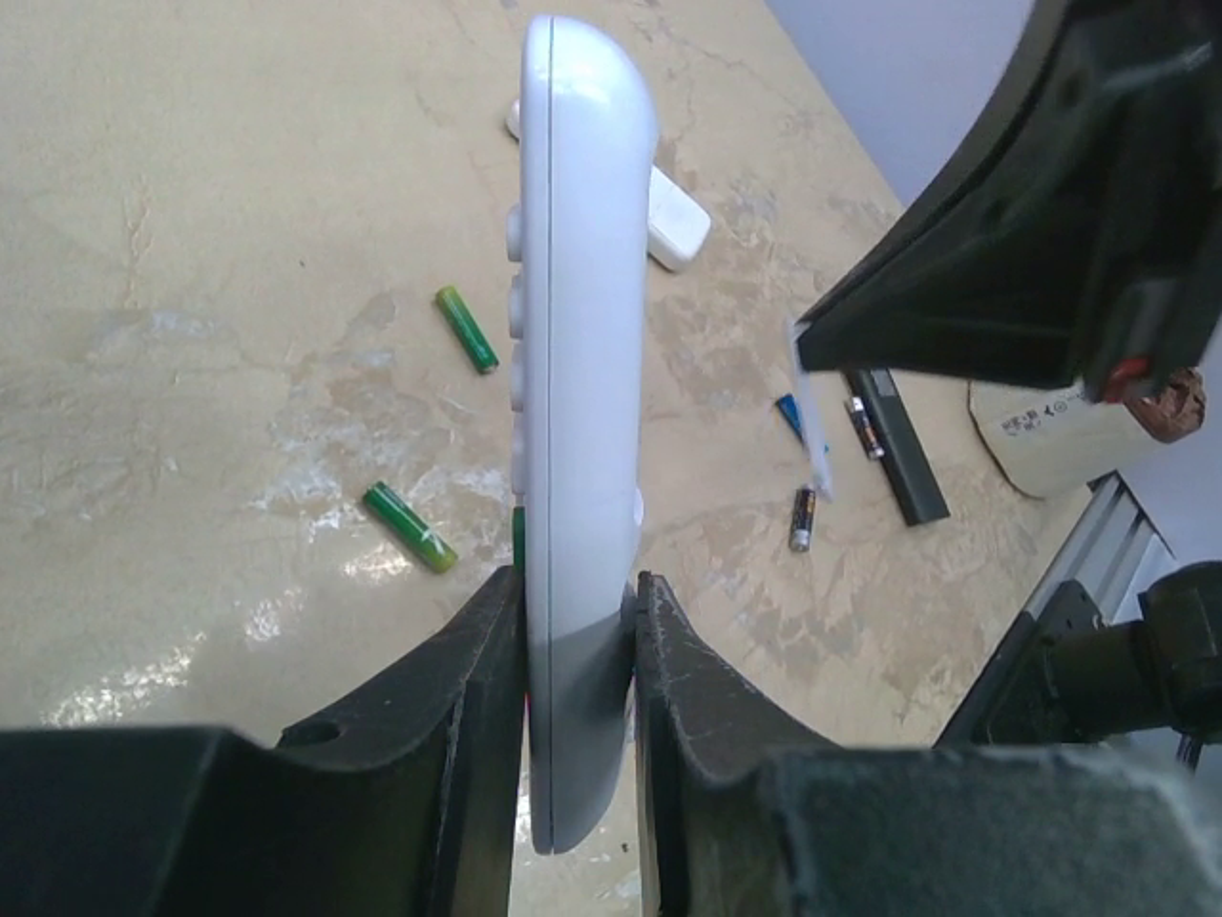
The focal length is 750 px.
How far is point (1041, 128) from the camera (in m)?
0.166
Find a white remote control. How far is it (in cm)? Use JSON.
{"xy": [579, 224], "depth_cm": 9.7}
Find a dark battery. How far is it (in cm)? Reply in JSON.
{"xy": [804, 501], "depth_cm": 42.2}
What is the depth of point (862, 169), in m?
0.664
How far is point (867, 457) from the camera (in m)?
0.486
